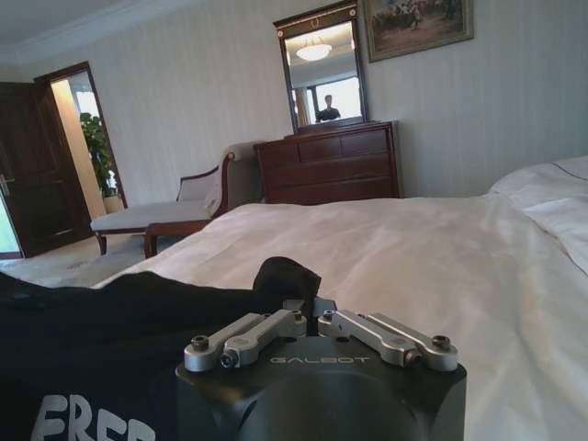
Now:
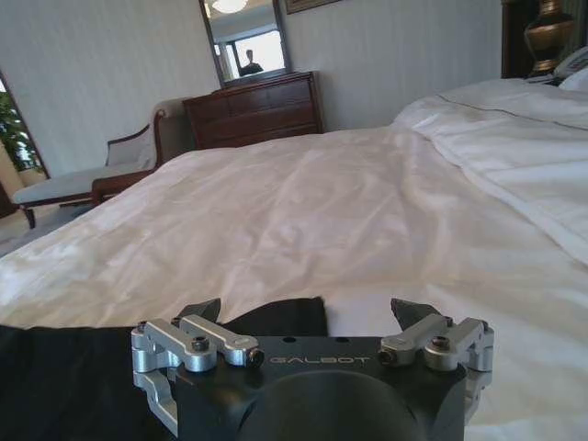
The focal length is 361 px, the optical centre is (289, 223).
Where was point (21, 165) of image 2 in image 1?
[108, 192]
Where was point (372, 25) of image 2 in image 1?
[463, 74]
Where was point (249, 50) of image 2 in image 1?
[328, 96]
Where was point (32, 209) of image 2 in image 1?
[105, 237]
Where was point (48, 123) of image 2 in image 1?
[132, 156]
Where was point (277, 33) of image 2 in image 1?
[356, 80]
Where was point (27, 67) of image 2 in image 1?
[122, 106]
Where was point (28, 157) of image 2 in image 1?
[114, 185]
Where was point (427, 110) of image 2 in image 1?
[544, 188]
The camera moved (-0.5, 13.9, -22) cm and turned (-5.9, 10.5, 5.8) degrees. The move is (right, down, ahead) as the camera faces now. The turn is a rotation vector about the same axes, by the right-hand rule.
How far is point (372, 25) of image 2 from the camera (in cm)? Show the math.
In image 1: (463, 74)
Lens distortion: small
With the camera's turn undone = (463, 74) rotated by (5.9, -10.5, -5.8) degrees = (377, 26)
Parallax in x = 377 - 372 = 5 px, too small to triangulate
Estimated depth ≈ 308.7 cm
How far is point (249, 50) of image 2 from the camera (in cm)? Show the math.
In image 1: (328, 96)
Lens distortion: small
With the camera's turn undone = (328, 96) rotated by (5.9, -10.5, -5.8) degrees = (246, 52)
Parallax in x = 246 - 249 = -3 px, too small to triangulate
Estimated depth ≈ 329.1 cm
